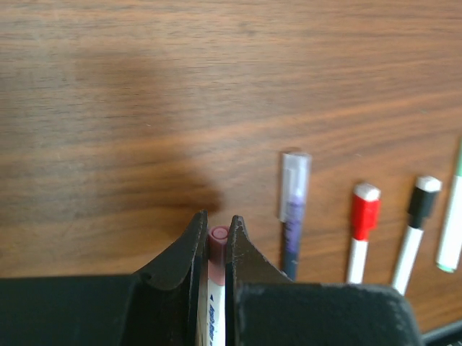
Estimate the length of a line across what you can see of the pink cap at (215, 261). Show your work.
True size ~ 2.8 cm
Edge pixels: (214, 282), (218, 226)
Apparent size = sqrt((218 - 214)**2 + (282 - 226)**2) = 56 px
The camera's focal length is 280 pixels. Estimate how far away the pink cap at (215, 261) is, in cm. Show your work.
Depth = focal length * true size / apparent size = 280 * 2.8 / 56 = 14.0 cm
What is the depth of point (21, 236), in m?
0.134
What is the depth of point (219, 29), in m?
0.130
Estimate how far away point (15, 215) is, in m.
0.130
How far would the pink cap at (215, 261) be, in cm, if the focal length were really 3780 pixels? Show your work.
Depth = focal length * true size / apparent size = 3780 * 2.8 / 56 = 189.0 cm
